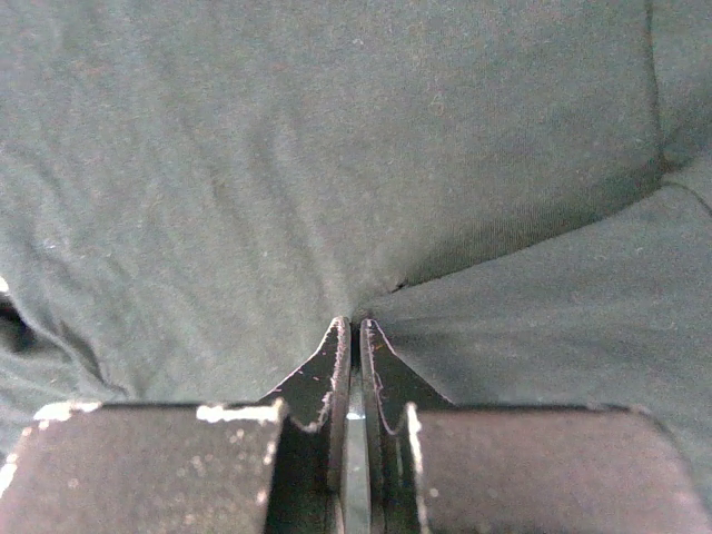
How far off is the spot at (633,396) from whoever took this picture, in cm? Number only.
Answer: 15.5
Which is closer to the camera if you compare the spot at (17,179) and the spot at (612,71)?
Answer: spot at (612,71)
Please report the distance between the lens and the spot at (550,85). Report lengths in cm. Number only.
Answer: 12.1
Is the gap between the camera and the spot at (396,328) smaller than 10 centimeters? True or false?
Answer: false
Distance between the spot at (367,145) and the spot at (635,238) please
Report lengths in cm. Number only.
Answer: 8.8
